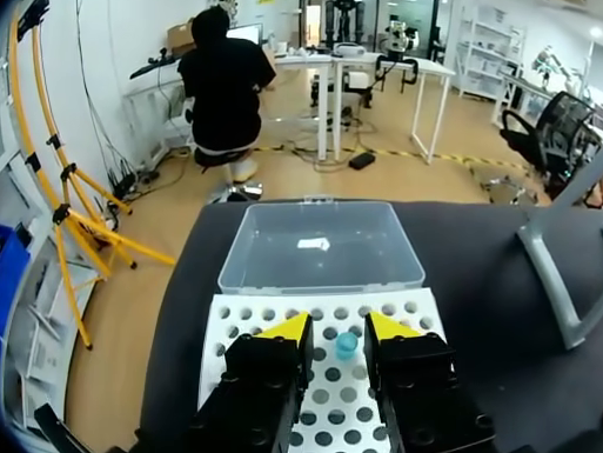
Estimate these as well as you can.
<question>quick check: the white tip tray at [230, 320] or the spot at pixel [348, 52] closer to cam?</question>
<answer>white tip tray at [230, 320]</answer>
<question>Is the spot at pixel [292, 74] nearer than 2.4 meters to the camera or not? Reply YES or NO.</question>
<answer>NO.</answer>
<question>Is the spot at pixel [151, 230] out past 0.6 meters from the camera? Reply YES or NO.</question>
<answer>YES.</answer>
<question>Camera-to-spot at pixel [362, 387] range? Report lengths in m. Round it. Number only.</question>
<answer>0.1</answer>
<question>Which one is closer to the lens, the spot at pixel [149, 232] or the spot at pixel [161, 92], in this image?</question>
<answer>spot at pixel [149, 232]</answer>
